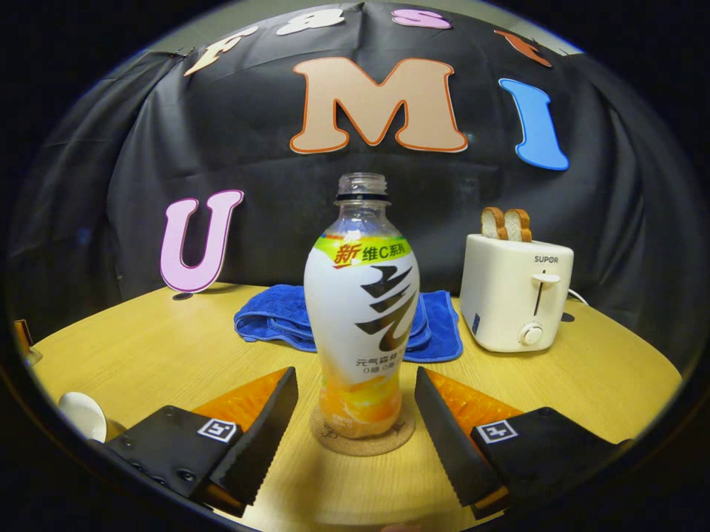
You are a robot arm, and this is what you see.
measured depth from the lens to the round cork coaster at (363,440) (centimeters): 12.8
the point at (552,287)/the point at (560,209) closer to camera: point at (552,287)
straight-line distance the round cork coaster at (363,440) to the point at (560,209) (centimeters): 60.2
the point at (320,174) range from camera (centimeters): 46.4
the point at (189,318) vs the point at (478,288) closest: point at (478,288)
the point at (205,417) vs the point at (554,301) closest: point at (205,417)
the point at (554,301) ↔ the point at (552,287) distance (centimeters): 2.0
